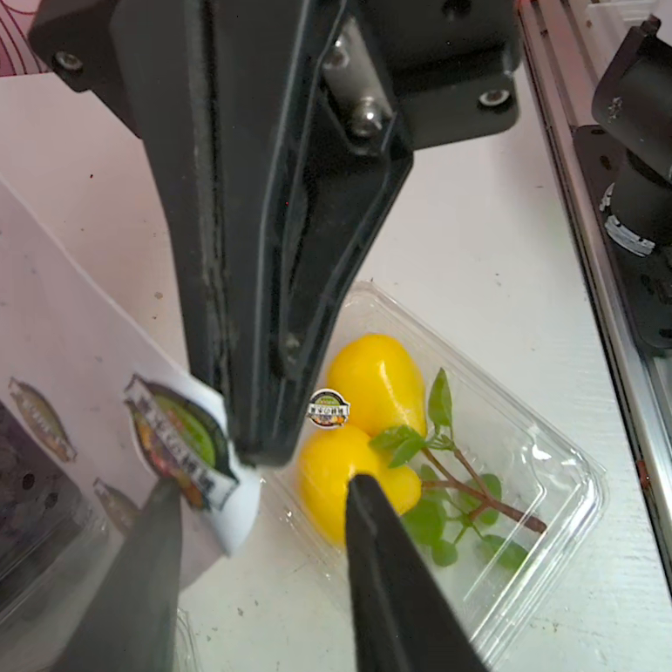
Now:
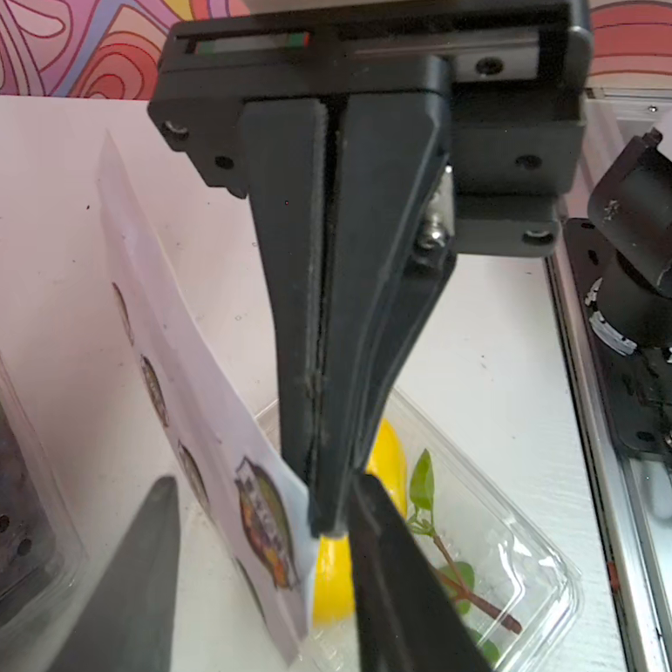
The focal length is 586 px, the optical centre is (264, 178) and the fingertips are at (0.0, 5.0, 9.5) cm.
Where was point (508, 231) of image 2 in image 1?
[458, 101]
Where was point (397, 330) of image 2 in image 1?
[342, 230]
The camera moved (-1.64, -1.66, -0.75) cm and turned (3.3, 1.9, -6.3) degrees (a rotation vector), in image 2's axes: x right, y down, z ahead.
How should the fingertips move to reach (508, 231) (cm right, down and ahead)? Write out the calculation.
In image 1: (458, 101)
Lens distortion: small, but non-square pixels can throw off triangulation
Depth by eye ≈ 15.8 cm
Right of the camera = (x - centre x) × depth / focal length = (508 - 264) × 15.8 / 586 = 6.6 cm
Down from the camera = (y - centre y) × depth / focal length = (231 - 178) × 15.8 / 586 = 1.4 cm
Offset = (right, down, depth) - fingertips = (6.6, 1.4, 15.8) - (0.0, 5.0, 9.5) = (6.6, -3.6, 6.3) cm
Between the fingers? no
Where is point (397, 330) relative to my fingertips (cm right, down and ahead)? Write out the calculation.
In image 1: (342, 230)
Lens distortion: small, but non-square pixels can throw off triangulation
Depth by eye ≈ 14.1 cm
Right of the camera ≈ 3.2 cm
Down from the camera ≈ 3.4 cm
Offset = (right, down, depth) - fingertips = (3.2, 3.4, 14.1) - (0.0, 5.0, 9.5) = (3.2, -1.6, 4.6) cm
Between the fingers? no
